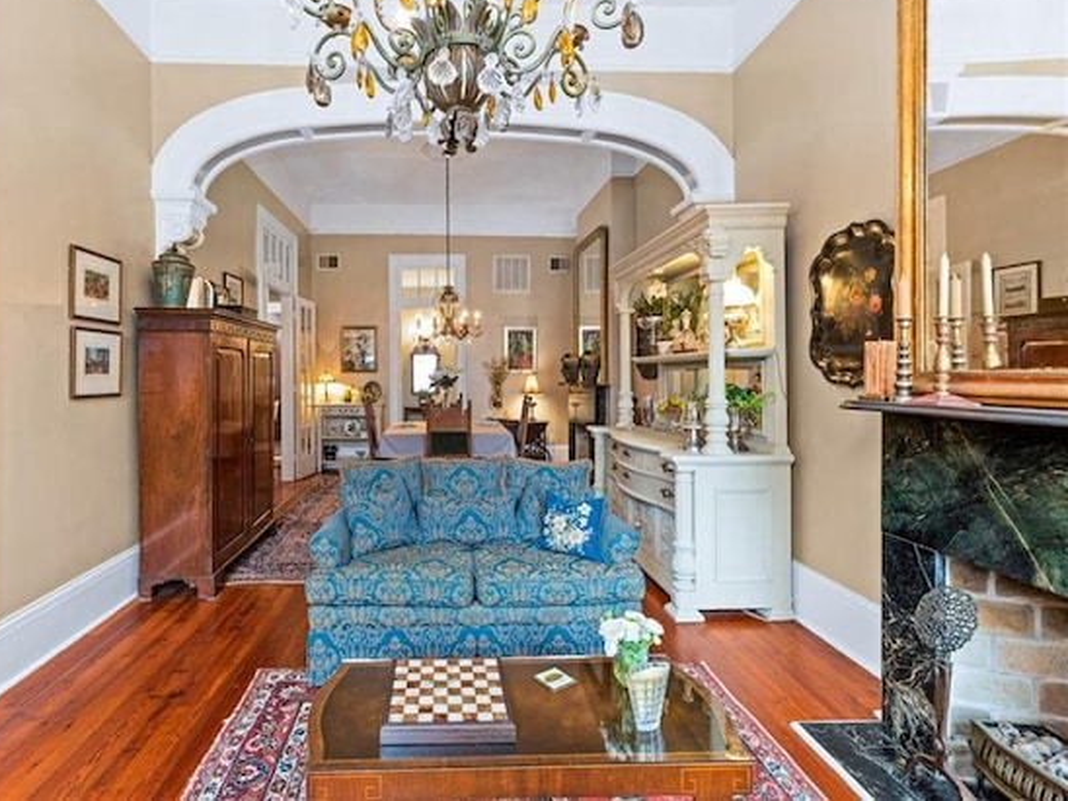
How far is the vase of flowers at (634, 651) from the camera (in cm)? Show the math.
Opposite edges: (625, 610), (625, 686)
Physical span: about 22.3 cm
Span in the image = 686 - 610 = 76 px
Focal length: about 640 px
Depth = focal length * physical span / span in the image = 640 * 22.3 / 76 = 187.8 cm
